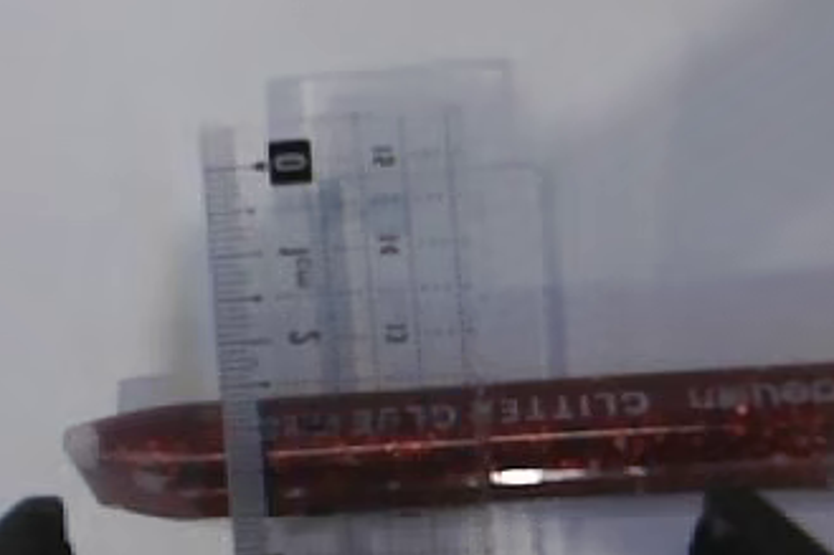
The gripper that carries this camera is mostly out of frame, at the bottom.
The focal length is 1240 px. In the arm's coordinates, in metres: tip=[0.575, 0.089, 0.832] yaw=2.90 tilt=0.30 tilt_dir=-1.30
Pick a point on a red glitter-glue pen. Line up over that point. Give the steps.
Red glitter-glue pen: pixel (635, 429)
Spot straight below the gripper: (400, 453)
Offset right in the picture ≈ 0.027 m
Offset up in the picture ≈ 0.004 m
Picture right, in the arm's axes = (cos(yaw), sin(yaw)) = (cos(2.90), sin(2.90)) = (-0.971, 0.239)
Picture up, in the arm's axes = (-sin(yaw), cos(yaw)) = (-0.239, -0.971)
Move = offset right × picture right + offset up × picture up = 0.027 × (-0.971, 0.239) + 0.004 × (-0.239, -0.971) = (-0.027, 0.003) m
New position = tip + move = (0.575, 0.089) + (-0.027, 0.003) = (0.548, 0.092) m
Distance to move = √((-0.027)² + 0.003²) = 0.027 m
Lined up already (within 0.02 m)? 0.027 ≥ 0.02, so no
